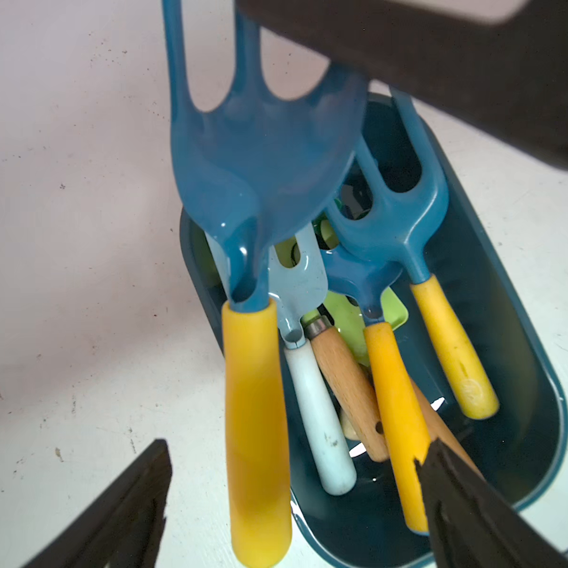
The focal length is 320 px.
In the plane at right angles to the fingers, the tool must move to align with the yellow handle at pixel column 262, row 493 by 1.1cm to the left and 2.3cm down.
